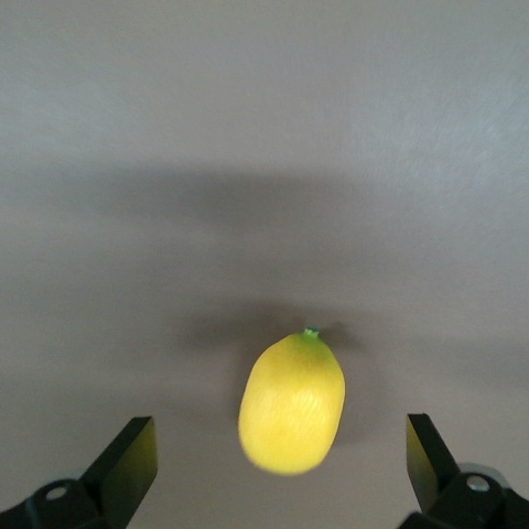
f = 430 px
the lemon forward distance from tips along the gripper's axis	6.9 centimeters
